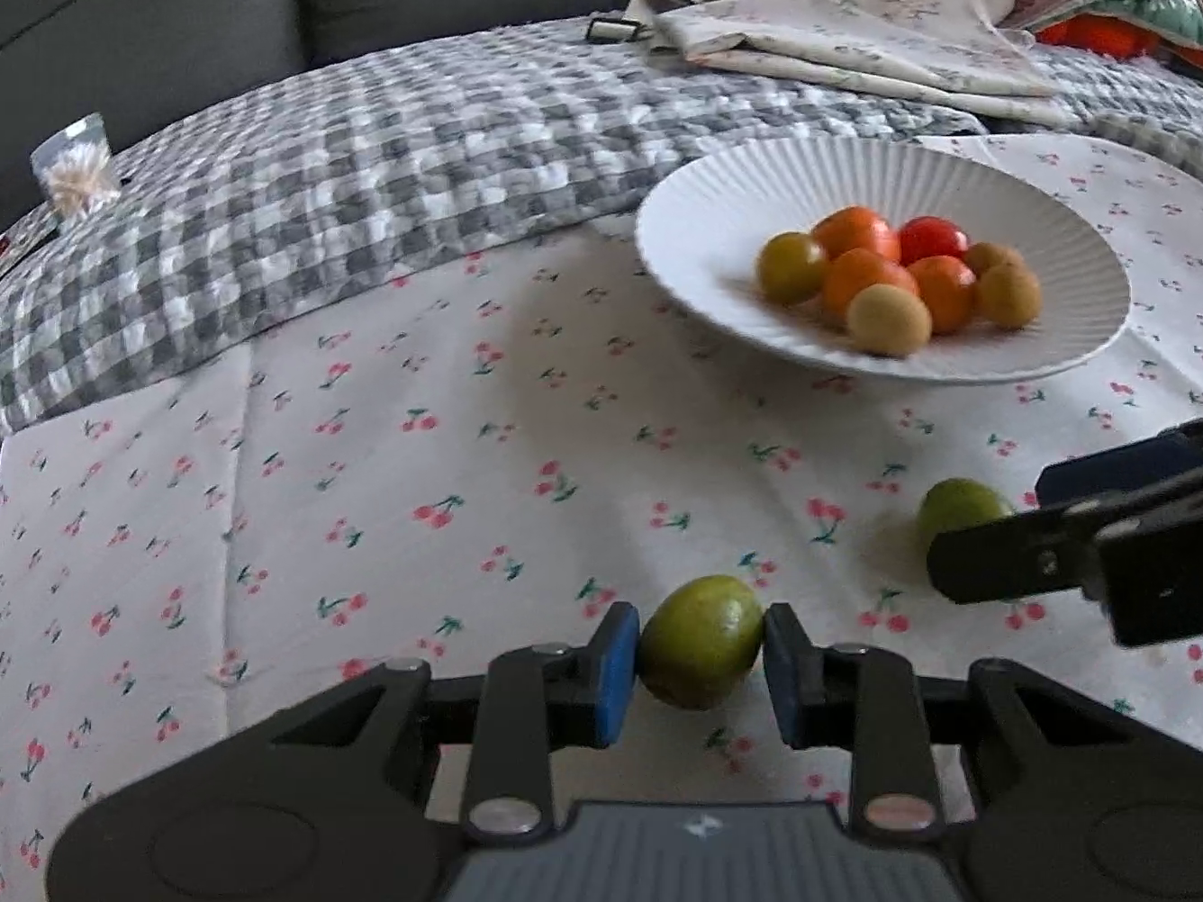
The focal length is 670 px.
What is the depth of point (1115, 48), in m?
0.574
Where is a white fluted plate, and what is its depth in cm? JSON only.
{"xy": [702, 228], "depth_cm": 28.6}
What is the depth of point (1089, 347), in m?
0.203
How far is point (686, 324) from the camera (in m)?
0.278
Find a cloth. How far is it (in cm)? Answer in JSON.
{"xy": [502, 443], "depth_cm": 23.7}
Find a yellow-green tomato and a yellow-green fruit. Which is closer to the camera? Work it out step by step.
Yellow-green tomato: pixel (792, 264), depth ≈ 24.7 cm
Yellow-green fruit: pixel (698, 645), depth ≈ 13.8 cm
Depths: 13.8 < 24.7
Closer to the camera: yellow-green fruit
